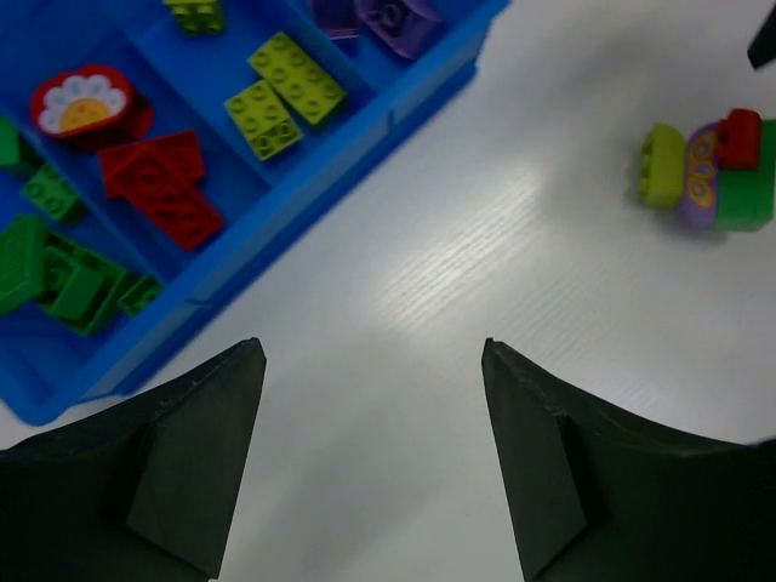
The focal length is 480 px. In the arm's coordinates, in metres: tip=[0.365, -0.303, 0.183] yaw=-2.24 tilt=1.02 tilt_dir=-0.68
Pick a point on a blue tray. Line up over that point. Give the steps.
Blue tray: at (55, 369)
Going straight down, the gripper lands at: (380, 358)
Error right in the picture ≈ -0.186 m
Error up in the picture ≈ -0.005 m
Picture right, in the arm's axes = (cos(yaw), sin(yaw)) = (cos(-2.24), sin(-2.24)) = (-0.620, -0.784)
Picture up, in the arm's axes = (-sin(yaw), cos(yaw)) = (0.784, -0.620)
Move = error right × picture right + error up × picture up = -0.186 × (-0.620, -0.784) + (-0.005) × (0.784, -0.620) = (0.111, 0.149) m
Goal = tip + move = (0.365, -0.303) + (0.111, 0.149) = (0.476, -0.154) m
Distance to move = √(0.111² + 0.149²) = 0.186 m
Lined up already (within 0.02 m)? 0.186 ≥ 0.02, so no
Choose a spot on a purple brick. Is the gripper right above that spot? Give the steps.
Purple brick: at (696, 209)
Going straight down, the gripper lands at: (380, 358)
Error right in the picture ≈ 0.201 m
Error up in the picture ≈ 0.090 m
Picture right, in the arm's axes = (cos(yaw), sin(yaw)) = (cos(-2.24), sin(-2.24)) = (-0.620, -0.784)
Picture up, in the arm's axes = (-sin(yaw), cos(yaw)) = (0.784, -0.620)
Move = error right × picture right + error up × picture up = 0.201 × (-0.620, -0.784) + 0.090 × (0.784, -0.620) = (-0.054, -0.213) m
Goal = tip + move = (0.365, -0.303) + (-0.054, -0.213) = (0.311, -0.516) m
Distance to move = √((-0.054)² + (-0.213)²) = 0.220 m
Lined up (within 0.02 m)? 0.220 ≥ 0.02, so no
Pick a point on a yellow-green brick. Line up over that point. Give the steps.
Yellow-green brick: at (661, 184)
Going straight down, the gripper lands at: (380, 358)
Error right in the picture ≈ 0.184 m
Error up in the picture ≈ 0.109 m
Picture right, in the arm's axes = (cos(yaw), sin(yaw)) = (cos(-2.24), sin(-2.24)) = (-0.620, -0.784)
Picture up, in the arm's axes = (-sin(yaw), cos(yaw)) = (0.784, -0.620)
Move = error right × picture right + error up × picture up = 0.184 × (-0.620, -0.784) + 0.109 × (0.784, -0.620) = (-0.029, -0.212) m
Goal = tip + move = (0.365, -0.303) + (-0.029, -0.212) = (0.336, -0.515) m
Distance to move = √((-0.029)² + (-0.212)²) = 0.214 m
Lined up already (within 0.02 m)? 0.214 ≥ 0.02, so no
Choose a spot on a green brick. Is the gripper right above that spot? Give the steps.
Green brick: at (297, 78)
Going straight down, the gripper lands at: (380, 358)
Error right in the picture ≈ -0.054 m
Error up in the picture ≈ 0.184 m
Picture right, in the arm's axes = (cos(yaw), sin(yaw)) = (cos(-2.24), sin(-2.24)) = (-0.620, -0.784)
Picture up, in the arm's axes = (-sin(yaw), cos(yaw)) = (0.784, -0.620)
Move = error right × picture right + error up × picture up = -0.054 × (-0.620, -0.784) + 0.184 × (0.784, -0.620) = (0.178, -0.072) m
Goal = tip + move = (0.365, -0.303) + (0.178, -0.072) = (0.543, -0.375) m
Distance to move = √(0.178² + (-0.072)²) = 0.192 m
Lined up (within 0.02 m)? 0.192 ≥ 0.02, so no
